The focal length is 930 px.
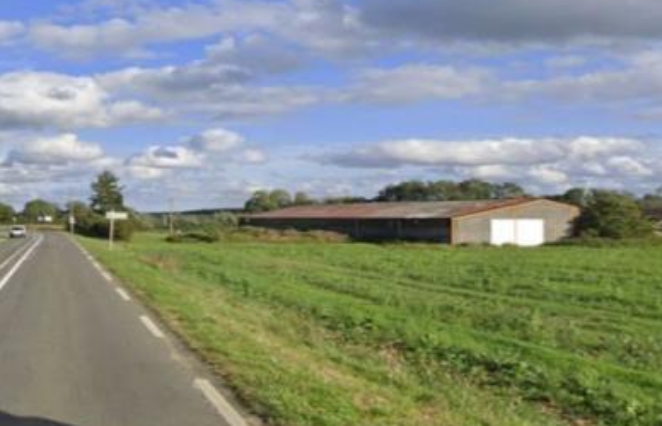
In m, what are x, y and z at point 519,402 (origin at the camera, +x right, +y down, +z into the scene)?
(2.30, 2.33, 11.86)

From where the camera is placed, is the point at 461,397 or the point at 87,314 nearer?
the point at 461,397

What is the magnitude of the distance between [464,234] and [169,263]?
142ft

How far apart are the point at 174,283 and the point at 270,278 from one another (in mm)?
6769

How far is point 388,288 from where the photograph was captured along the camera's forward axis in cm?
2973

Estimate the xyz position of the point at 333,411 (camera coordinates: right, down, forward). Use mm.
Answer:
(13, 1797, 8557)

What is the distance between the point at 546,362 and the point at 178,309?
24.6 feet

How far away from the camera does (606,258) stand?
170 feet

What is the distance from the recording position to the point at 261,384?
9976mm

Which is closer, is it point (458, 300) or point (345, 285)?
point (458, 300)

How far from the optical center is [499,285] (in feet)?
106

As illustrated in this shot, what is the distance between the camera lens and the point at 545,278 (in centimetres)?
3570

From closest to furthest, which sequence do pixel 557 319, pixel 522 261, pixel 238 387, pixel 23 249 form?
pixel 238 387, pixel 557 319, pixel 522 261, pixel 23 249

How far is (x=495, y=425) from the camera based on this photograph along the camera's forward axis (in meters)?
9.27

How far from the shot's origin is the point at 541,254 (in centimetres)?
5893

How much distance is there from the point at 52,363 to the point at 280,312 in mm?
10157

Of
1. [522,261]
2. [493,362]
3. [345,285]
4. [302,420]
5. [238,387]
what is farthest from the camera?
[522,261]

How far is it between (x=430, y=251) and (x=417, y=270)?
23226 mm

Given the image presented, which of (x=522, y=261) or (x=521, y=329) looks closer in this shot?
(x=521, y=329)

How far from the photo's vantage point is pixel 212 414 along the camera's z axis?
28.1 feet

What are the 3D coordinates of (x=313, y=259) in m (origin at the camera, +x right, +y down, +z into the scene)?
(-1.01, 2.53, 50.54)

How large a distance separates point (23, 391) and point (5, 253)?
45.7m

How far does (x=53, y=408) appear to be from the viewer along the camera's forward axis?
880cm
